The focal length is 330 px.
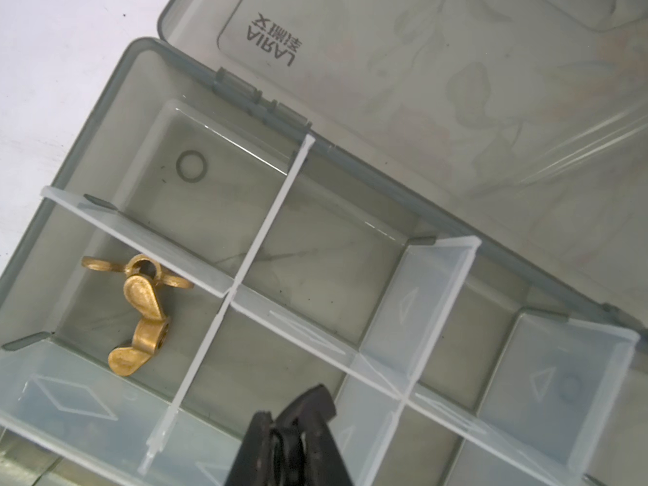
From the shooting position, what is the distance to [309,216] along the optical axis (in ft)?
0.570

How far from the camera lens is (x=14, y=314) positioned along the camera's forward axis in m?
0.115

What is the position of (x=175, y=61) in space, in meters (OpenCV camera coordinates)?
(-0.060, -0.067, 0.125)

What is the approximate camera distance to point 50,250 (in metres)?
0.118

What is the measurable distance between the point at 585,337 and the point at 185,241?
19.1cm

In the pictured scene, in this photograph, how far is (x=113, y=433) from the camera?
111 millimetres

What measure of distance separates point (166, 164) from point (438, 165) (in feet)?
0.481

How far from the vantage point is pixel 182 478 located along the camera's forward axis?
11.1 centimetres

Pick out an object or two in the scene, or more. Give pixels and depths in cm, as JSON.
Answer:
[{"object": "open grey box", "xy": [72, 169], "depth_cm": 11.2}, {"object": "small black nut", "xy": [286, 465], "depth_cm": 7.8}]

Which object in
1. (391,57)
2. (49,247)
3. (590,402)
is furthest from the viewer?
(391,57)

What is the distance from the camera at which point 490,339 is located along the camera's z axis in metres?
0.193

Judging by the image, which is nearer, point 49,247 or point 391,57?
point 49,247

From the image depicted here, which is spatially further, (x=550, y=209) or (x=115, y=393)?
(x=550, y=209)

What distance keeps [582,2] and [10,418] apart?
1.104 feet

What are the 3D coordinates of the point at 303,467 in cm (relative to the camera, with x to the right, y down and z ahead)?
(-0.5, 5.0, 7.7)

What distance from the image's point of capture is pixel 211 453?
135 millimetres

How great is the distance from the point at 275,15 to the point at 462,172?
0.130 metres

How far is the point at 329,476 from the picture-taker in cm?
6.9
